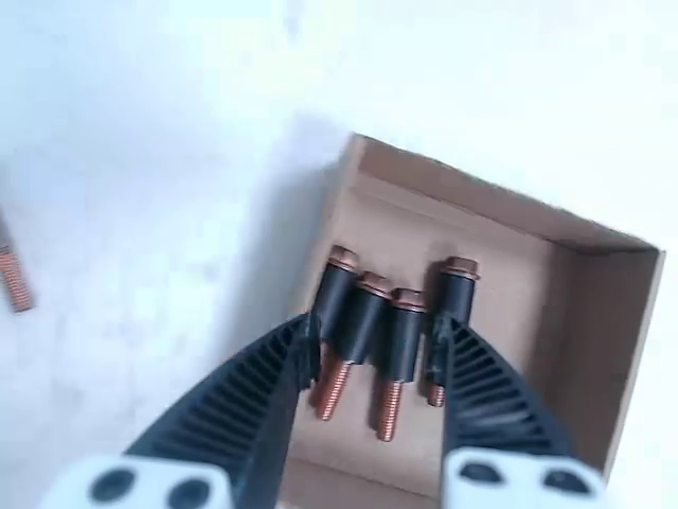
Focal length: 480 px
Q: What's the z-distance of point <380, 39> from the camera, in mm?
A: 259 millimeters
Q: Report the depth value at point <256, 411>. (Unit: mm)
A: 95 millimeters
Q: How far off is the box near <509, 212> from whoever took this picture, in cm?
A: 24.2 centimeters
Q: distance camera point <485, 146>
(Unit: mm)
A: 267 millimeters
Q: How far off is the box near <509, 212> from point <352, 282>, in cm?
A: 8.7 centimeters
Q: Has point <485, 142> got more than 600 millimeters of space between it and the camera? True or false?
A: false
